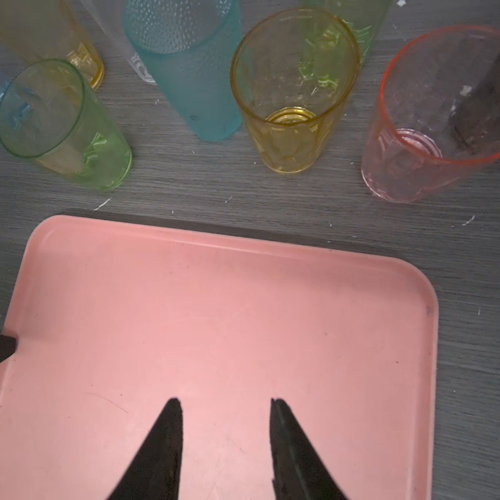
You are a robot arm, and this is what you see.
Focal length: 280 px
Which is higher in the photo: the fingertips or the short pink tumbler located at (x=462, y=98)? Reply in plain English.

The short pink tumbler located at (x=462, y=98) is higher in the photo.

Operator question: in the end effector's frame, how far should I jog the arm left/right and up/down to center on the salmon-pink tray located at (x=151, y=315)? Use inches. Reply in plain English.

The alignment correction needed for the salmon-pink tray located at (x=151, y=315) in gripper coordinates is 2.8 in to the left and 3.3 in down.

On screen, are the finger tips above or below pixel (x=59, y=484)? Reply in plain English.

In the picture, the finger tips are above pixel (x=59, y=484).

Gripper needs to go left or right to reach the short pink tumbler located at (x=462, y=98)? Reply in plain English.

In the photo, the short pink tumbler located at (x=462, y=98) is found to the right of the gripper.

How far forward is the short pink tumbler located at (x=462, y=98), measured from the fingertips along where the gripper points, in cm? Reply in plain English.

Along the gripper's pointing direction, the short pink tumbler located at (x=462, y=98) lies ahead of the fingertips by 16.4 cm.

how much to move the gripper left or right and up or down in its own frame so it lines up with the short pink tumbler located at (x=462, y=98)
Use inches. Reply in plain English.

In the tool frame, pointing the fingers straight at the short pink tumbler located at (x=462, y=98) calls for a shift of 6.8 in to the right and 3.5 in up.

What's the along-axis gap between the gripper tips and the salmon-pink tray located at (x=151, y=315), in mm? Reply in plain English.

Only counting the approach direction, the salmon-pink tray located at (x=151, y=315) is forward of the fingertip plane by 152 mm.

